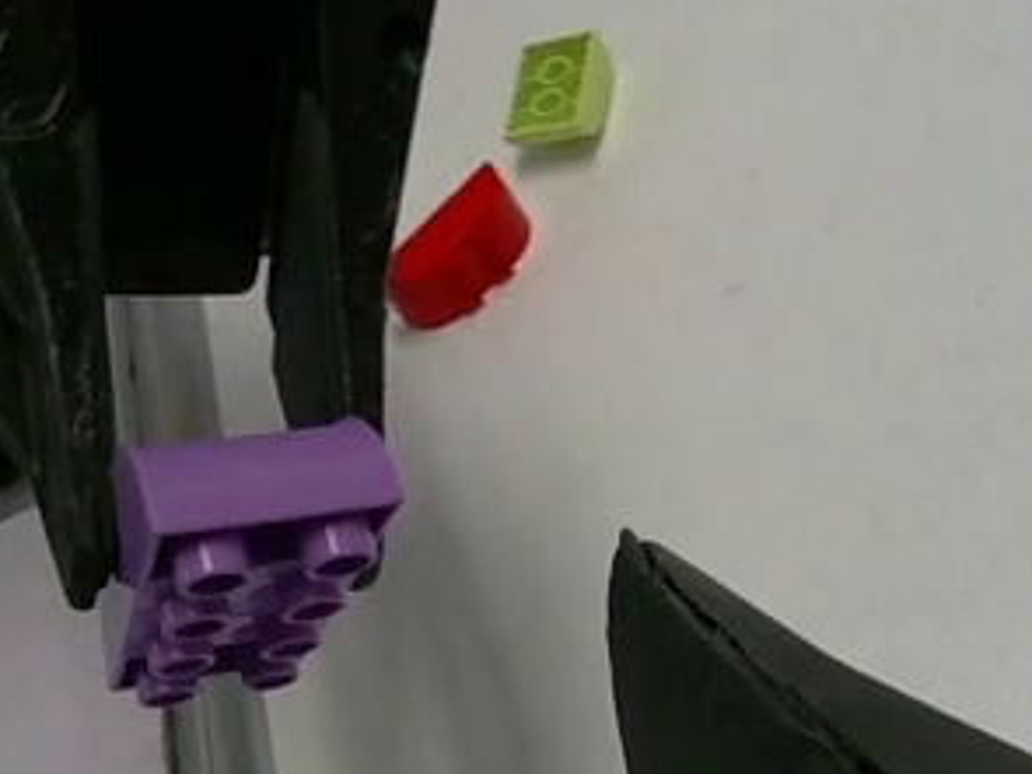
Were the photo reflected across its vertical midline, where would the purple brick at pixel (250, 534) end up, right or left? right
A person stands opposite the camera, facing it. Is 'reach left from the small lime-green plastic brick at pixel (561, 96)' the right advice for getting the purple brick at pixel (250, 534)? no
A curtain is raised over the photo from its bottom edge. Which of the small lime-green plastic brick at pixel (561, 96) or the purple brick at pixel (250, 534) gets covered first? the purple brick
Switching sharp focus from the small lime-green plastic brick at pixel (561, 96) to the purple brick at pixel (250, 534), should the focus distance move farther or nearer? nearer
